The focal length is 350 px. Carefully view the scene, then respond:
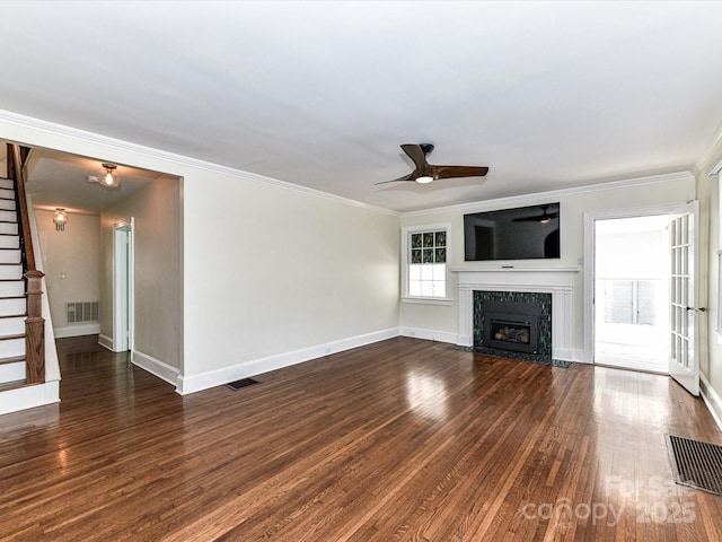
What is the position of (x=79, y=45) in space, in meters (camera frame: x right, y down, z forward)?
(-1.53, -1.22, 1.87)

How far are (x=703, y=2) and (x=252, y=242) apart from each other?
4.18m

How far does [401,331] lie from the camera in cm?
699

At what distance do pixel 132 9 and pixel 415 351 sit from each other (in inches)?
204

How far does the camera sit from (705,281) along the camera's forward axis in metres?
3.77

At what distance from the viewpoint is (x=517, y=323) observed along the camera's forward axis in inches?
221

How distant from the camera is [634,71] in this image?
82.9 inches

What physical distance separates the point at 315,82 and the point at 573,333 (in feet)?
16.4

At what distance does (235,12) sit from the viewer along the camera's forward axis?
163cm

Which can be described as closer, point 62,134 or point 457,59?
point 457,59

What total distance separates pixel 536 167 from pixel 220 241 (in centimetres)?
383

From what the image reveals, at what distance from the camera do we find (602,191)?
4.88 meters

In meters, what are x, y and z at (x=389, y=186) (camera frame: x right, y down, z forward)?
(0.41, -1.20, 4.94)

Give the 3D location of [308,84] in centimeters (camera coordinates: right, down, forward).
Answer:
(-34, -122, 225)

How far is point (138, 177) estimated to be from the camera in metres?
4.29

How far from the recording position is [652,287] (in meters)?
7.16

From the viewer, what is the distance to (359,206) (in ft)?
19.7

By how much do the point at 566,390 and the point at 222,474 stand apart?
11.8 feet

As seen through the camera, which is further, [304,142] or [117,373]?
[117,373]

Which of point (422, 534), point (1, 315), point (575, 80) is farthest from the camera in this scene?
point (1, 315)

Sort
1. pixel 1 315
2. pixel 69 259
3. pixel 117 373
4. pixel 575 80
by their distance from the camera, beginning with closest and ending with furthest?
pixel 575 80 < pixel 1 315 < pixel 117 373 < pixel 69 259

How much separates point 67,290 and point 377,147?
7.31 meters
